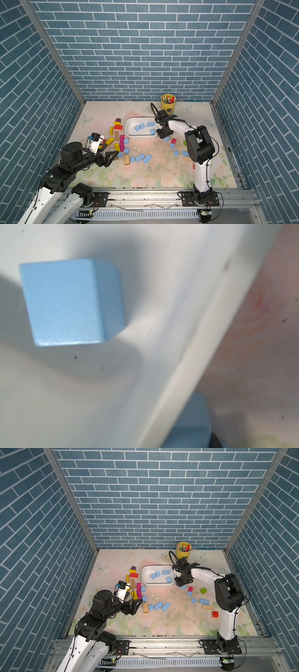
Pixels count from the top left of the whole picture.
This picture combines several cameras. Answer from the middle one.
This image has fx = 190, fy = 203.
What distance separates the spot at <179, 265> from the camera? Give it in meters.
Maybe 0.09 meters.
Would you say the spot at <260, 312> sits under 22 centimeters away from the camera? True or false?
true
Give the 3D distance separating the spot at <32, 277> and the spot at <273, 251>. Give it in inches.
Close to 4 inches.
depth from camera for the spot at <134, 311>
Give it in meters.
The depth is 0.10 meters.
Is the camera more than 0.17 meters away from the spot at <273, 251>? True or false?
false
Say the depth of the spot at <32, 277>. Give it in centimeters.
Somewhere near 8 centimeters.
